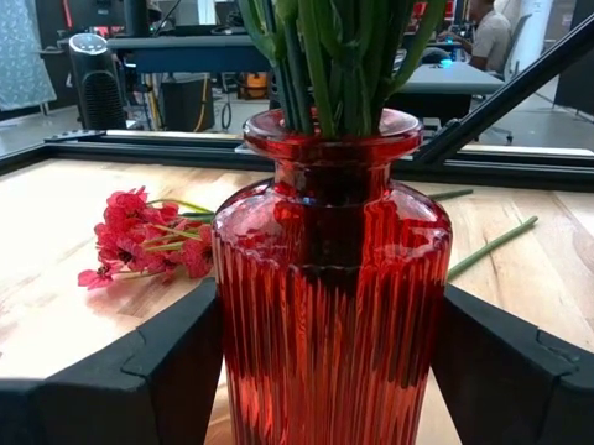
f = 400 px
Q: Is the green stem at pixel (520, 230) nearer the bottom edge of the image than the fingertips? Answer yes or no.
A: No.
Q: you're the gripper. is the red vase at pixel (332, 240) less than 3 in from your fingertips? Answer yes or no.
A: Yes.
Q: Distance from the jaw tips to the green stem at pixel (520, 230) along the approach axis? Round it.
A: Approx. 20 cm.
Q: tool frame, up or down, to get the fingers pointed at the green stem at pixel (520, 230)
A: Down.
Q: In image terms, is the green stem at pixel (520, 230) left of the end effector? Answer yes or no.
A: No.
